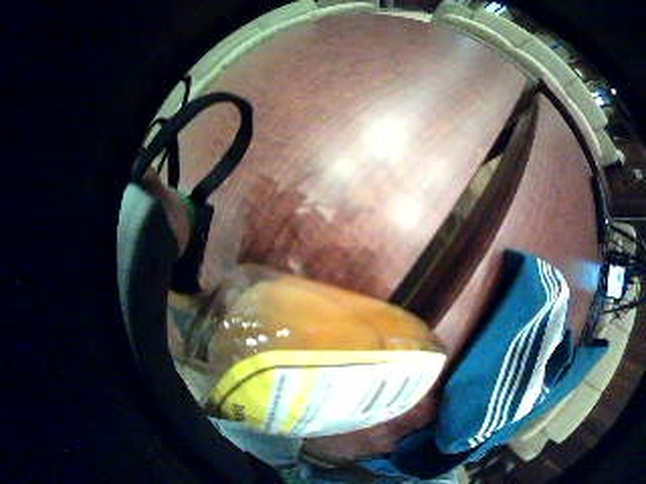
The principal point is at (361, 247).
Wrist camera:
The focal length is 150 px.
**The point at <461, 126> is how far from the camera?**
About 170 millimeters

